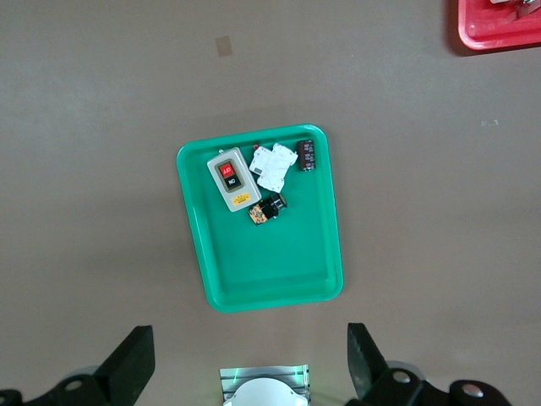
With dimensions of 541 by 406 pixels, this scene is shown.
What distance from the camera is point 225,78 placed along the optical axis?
0.554 meters

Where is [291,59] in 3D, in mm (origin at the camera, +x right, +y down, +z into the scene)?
(30, -245, 545)

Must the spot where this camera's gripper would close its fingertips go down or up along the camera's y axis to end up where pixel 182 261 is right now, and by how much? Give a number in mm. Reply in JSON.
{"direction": "down", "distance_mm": 46}

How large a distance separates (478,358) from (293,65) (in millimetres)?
698

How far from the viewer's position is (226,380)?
715 millimetres

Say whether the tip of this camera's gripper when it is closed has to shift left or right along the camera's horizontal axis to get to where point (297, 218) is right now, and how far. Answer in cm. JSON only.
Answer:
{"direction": "right", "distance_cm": 5.7}

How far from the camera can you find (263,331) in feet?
2.229

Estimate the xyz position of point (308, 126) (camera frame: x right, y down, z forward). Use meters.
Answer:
(0.060, -0.134, 0.549)

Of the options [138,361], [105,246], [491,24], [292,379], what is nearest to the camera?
[138,361]

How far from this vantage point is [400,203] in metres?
0.604

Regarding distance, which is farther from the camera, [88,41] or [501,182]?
[501,182]

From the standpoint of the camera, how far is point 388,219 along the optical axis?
2.008 feet

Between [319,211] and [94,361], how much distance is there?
0.588m

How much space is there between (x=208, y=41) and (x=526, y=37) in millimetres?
512

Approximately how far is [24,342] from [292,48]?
0.810 meters

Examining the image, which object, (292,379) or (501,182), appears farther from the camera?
(292,379)

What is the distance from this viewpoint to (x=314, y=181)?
1.947 feet

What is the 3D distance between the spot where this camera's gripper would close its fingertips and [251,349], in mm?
582

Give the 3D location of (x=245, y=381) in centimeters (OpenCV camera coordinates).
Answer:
(-6.1, 38.4, 71.4)

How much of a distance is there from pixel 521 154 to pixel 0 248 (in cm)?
100.1

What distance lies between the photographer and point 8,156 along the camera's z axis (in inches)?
23.50

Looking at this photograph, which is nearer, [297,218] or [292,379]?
[297,218]

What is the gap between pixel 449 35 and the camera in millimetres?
530

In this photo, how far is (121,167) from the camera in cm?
59.8

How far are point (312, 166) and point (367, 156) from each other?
4.10 inches

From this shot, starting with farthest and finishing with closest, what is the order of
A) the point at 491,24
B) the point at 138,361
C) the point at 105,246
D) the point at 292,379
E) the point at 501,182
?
the point at 292,379
the point at 105,246
the point at 501,182
the point at 491,24
the point at 138,361

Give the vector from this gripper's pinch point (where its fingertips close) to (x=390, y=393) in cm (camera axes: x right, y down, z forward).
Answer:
(4.5, -0.7, -6.9)
